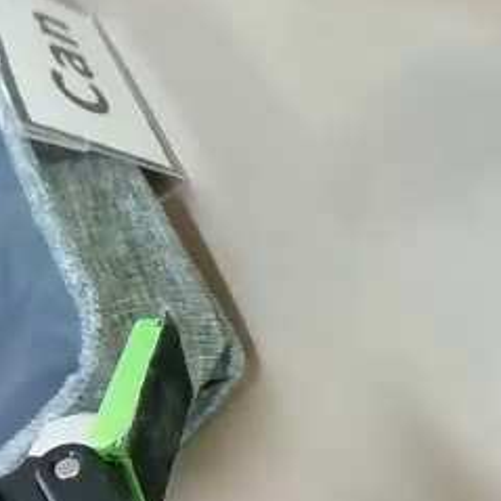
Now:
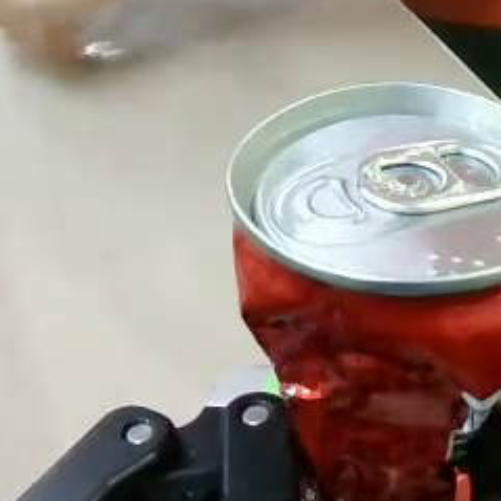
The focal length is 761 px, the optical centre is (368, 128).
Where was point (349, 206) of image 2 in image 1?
moved
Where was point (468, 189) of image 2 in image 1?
moved
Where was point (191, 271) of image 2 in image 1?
out of view
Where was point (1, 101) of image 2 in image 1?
out of view
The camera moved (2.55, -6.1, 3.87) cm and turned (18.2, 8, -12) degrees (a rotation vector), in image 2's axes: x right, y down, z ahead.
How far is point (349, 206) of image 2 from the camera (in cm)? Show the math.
Same point in image 1: it moved, so can't triangulate
Estimated depth ≈ 9.9 cm
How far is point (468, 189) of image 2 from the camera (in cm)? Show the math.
Same point in image 1: it moved, so can't triangulate
Estimated depth ≈ 10.1 cm
